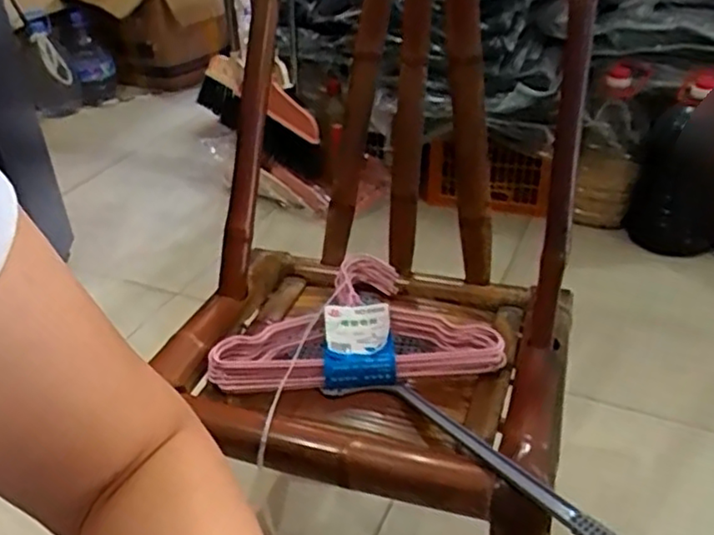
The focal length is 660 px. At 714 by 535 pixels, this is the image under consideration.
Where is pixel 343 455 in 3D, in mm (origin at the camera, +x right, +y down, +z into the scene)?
(-12, 163, 573)

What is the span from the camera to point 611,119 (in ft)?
4.859

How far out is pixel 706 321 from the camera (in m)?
1.296

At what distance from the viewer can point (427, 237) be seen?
5.037 ft

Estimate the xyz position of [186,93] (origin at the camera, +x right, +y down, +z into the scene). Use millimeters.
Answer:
(-649, -661, 2482)

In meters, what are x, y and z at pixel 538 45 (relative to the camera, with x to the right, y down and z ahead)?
(0.376, -0.463, 1.399)

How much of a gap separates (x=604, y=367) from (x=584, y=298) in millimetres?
214

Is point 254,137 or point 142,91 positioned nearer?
point 254,137

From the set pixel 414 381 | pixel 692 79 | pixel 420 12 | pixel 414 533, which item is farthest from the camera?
pixel 692 79

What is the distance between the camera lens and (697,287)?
53.89 inches

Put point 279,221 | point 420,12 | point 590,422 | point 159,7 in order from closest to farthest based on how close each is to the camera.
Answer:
point 420,12 → point 590,422 → point 279,221 → point 159,7

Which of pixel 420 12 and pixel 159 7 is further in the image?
pixel 159 7

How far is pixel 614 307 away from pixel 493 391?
782 mm

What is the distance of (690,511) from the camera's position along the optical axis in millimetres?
894

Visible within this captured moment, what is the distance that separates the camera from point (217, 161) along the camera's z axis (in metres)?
1.763

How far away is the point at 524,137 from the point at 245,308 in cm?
88.0

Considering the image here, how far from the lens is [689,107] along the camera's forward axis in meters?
1.360

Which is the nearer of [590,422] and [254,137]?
[254,137]

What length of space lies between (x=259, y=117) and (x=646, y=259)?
0.995 metres

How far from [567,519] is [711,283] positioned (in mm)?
1081

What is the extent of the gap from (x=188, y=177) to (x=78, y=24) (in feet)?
3.452

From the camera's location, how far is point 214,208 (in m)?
1.708

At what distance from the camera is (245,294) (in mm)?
771
